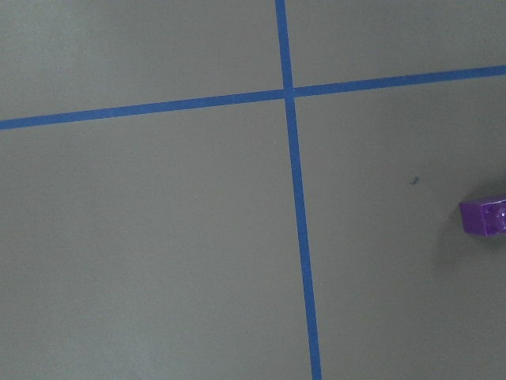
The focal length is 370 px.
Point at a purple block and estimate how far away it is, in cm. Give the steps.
Pixel: (484, 215)
Edges: (482, 198), (488, 235)
Size in pixels = √((488 - 482)² + (235 - 198)²) = 37 px
Actual size ≈ 3.6 cm
Distance from the camera = focal length · actual size / size in pixels = 370 · 3.6 / 37 = 36.0 cm
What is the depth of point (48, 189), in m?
0.395
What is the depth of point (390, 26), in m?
0.378
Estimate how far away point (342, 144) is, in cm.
38.2
